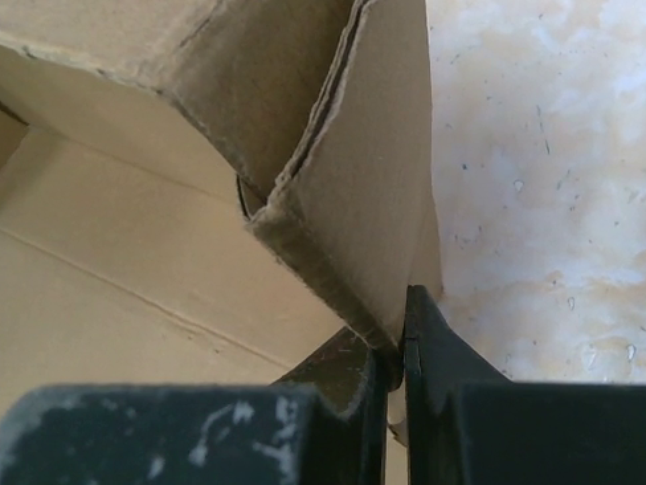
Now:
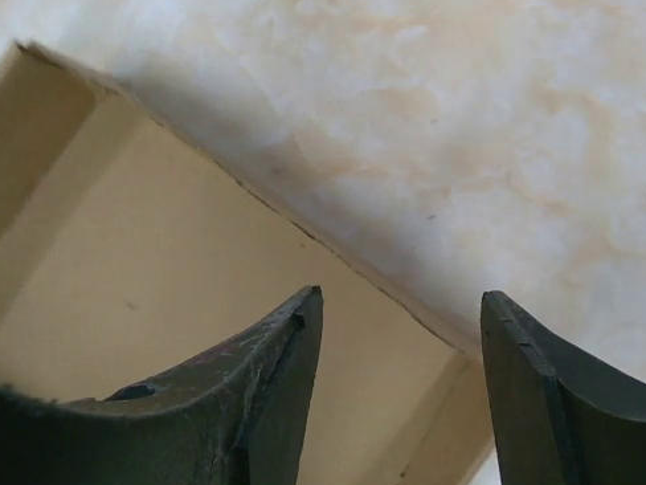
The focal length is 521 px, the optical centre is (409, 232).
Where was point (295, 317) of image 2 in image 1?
on the gripper
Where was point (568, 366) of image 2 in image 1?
on the gripper
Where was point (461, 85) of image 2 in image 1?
out of view
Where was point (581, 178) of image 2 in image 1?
out of view
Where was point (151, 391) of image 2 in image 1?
on the gripper
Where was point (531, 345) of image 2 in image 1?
on the gripper
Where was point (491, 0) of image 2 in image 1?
out of view
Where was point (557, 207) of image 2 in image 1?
out of view
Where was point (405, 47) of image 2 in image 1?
out of view
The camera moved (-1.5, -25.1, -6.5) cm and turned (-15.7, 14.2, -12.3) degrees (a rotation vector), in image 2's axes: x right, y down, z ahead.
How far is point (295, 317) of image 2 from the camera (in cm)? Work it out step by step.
Match in image 1: it moves with the camera, so can't triangulate
Estimated depth ≈ 11.6 cm
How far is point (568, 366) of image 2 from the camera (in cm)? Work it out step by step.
Match in image 1: it moves with the camera, so can't triangulate
Estimated depth ≈ 8.9 cm
